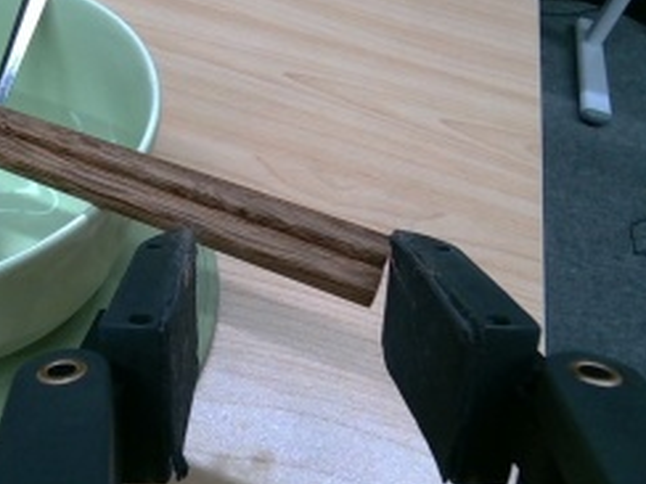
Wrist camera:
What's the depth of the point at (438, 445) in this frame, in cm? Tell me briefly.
About 8.2 centimeters.
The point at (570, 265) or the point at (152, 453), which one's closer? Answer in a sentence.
That's the point at (152, 453).
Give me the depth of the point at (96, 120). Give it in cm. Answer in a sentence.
The camera is 17.4 centimeters from the point at (96, 120).
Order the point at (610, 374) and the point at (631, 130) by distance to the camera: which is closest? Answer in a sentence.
The nearer one is the point at (610, 374).
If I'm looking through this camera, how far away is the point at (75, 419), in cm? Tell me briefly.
Maybe 5.8 centimeters.
